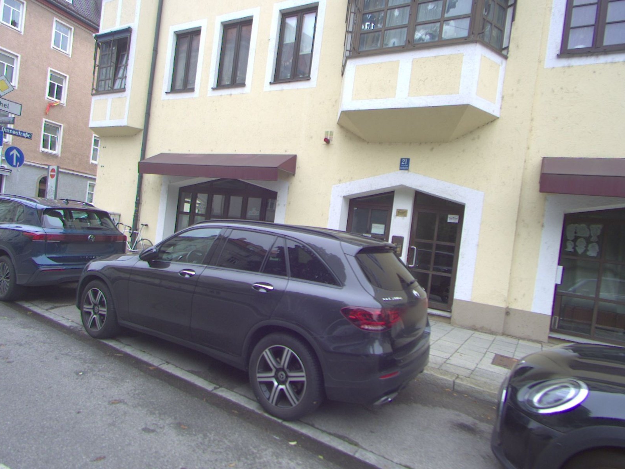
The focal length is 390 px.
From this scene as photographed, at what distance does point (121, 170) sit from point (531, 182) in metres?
11.8

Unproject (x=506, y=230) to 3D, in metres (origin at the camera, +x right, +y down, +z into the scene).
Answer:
(3.66, -0.06, 7.45)

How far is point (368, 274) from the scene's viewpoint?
10.6 feet

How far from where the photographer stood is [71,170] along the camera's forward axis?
27.4 m

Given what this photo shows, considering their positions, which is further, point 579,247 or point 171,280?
point 579,247

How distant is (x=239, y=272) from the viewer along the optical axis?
370cm

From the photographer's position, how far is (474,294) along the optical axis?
7.61 m

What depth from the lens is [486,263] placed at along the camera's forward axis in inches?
298

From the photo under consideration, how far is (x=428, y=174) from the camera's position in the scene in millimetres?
8162

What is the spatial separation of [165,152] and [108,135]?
2.86m

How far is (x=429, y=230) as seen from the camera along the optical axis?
10.8 m

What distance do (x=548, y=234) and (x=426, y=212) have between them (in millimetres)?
2276

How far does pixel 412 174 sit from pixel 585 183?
2.99 metres

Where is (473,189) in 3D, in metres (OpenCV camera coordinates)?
(3.15, -0.84, 7.75)

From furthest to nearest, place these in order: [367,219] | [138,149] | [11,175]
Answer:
[11,175], [138,149], [367,219]

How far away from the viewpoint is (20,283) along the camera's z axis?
18.6 ft

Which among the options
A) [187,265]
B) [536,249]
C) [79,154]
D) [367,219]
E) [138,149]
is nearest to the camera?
[187,265]

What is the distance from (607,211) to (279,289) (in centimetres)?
677

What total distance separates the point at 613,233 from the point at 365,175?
4.77 metres

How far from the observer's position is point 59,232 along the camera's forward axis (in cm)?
588

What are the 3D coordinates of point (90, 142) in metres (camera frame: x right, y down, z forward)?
(-16.75, -6.68, 28.62)

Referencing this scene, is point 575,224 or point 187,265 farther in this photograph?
point 575,224

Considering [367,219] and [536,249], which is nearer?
[536,249]
